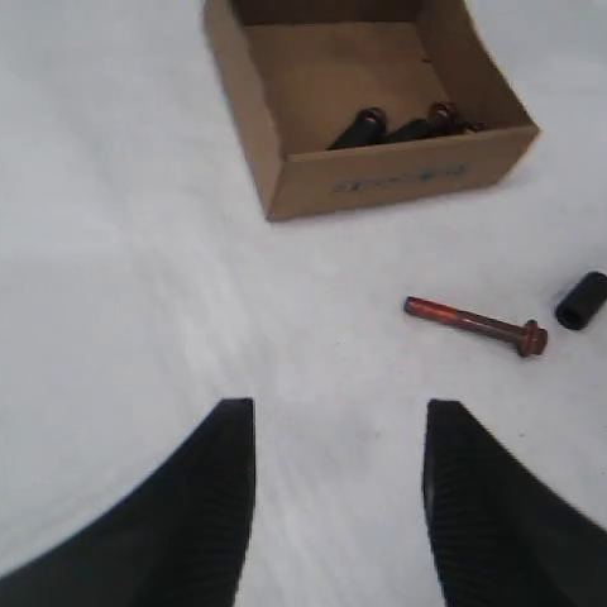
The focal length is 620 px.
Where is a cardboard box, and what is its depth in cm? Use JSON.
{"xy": [367, 177], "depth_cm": 32.4}
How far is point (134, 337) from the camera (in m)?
0.283
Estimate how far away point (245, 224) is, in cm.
32.5
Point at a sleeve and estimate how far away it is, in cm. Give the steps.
Position in the image: (584, 300)
Opposite edges: (562, 326), (606, 275)
Span in pixels = √((606 − 562)² + (326 − 275)²) = 67 px
Actual span ≈ 3.7 cm
Depth = focal length × actual span / span in pixels = 620 × 3.7 / 67 = 34.2 cm
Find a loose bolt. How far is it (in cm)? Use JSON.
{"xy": [474, 325], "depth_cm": 31.5}
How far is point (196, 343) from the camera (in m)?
0.289
